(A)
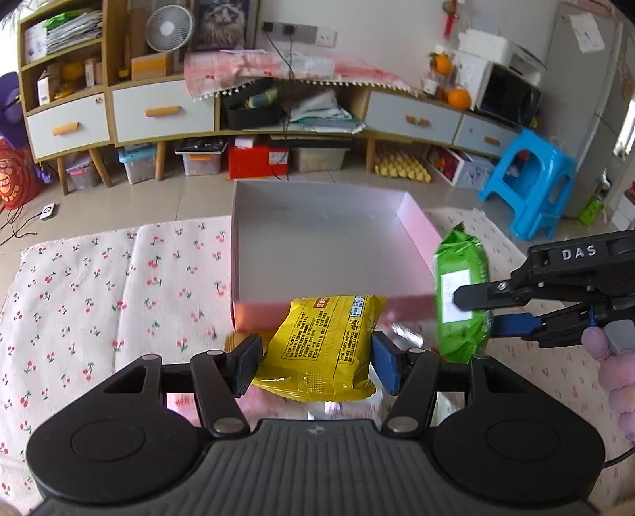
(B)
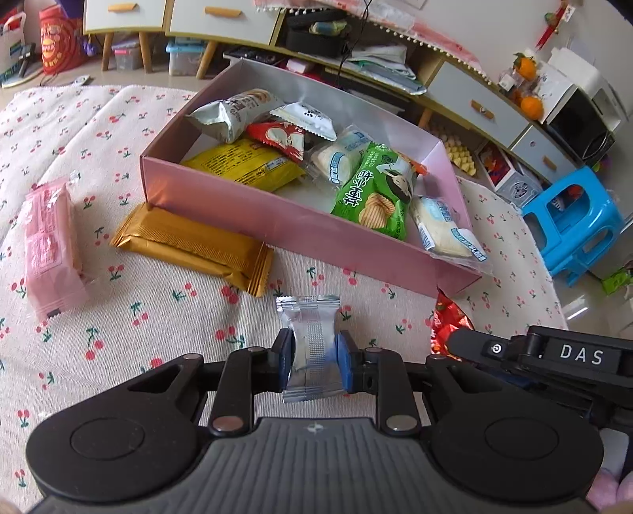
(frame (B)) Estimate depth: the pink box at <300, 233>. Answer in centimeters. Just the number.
18.1
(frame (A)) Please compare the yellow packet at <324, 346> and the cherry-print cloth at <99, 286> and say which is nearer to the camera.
yellow packet
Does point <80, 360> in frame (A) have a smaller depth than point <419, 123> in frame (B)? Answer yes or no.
Yes.
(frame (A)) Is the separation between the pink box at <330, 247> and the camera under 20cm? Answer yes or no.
No.
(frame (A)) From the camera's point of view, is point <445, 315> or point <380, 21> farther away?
point <380, 21>
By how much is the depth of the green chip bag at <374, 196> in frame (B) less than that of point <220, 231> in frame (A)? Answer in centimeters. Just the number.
14.5
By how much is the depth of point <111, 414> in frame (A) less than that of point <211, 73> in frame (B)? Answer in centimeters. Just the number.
80.9
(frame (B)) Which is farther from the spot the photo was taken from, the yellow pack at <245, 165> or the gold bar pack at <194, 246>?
yellow pack
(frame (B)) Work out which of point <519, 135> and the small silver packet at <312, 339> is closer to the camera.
small silver packet at <312, 339>
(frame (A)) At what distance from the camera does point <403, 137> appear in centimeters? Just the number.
108.4
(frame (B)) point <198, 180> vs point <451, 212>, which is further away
point <451, 212>
